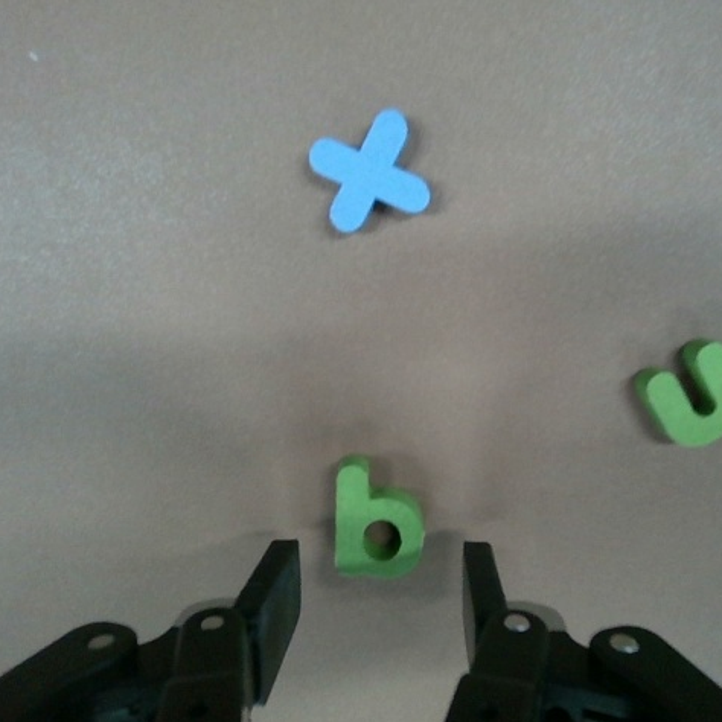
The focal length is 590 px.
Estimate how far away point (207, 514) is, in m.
0.163
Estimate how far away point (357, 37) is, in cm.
13.8
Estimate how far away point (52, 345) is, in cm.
15.3
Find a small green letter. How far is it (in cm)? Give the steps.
Pixel: (366, 506)
Endpoints: (335, 516), (422, 516)
Apparent span = 422 − 335 = 87 px
Real span ≈ 2.3 cm
Distance from the camera = focal length × real span ÷ apparent span = 590 × 2.3 ÷ 87 = 15.6 cm
